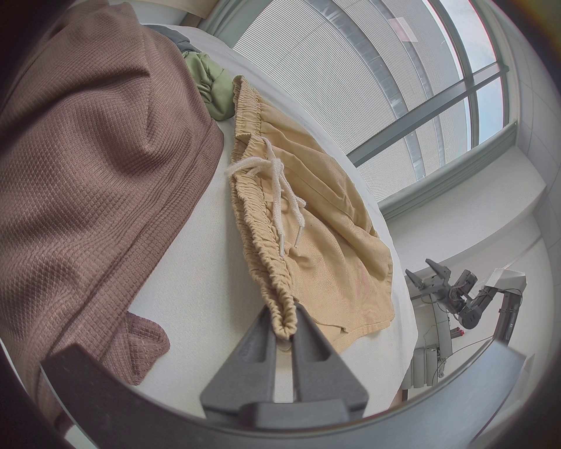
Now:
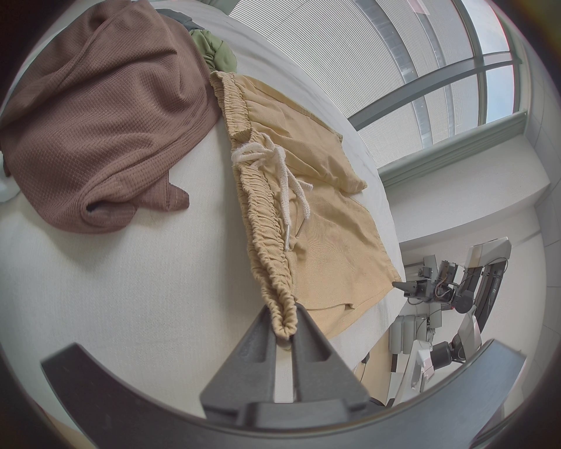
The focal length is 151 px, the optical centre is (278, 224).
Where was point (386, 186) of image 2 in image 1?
[386, 219]
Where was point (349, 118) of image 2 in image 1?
[347, 155]
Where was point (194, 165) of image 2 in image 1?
[172, 274]
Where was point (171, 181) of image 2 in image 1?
[137, 309]
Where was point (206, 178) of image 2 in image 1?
[193, 295]
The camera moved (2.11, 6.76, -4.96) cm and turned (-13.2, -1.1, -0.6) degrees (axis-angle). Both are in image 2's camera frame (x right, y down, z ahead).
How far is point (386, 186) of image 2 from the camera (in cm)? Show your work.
Match in image 1: (386, 219)
Lens distortion: too large to triangulate
Depth by eye ≈ 173.5 cm
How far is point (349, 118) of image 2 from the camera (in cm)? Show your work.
Match in image 1: (347, 155)
Lens distortion: too large to triangulate
Depth by eye ≈ 116.3 cm
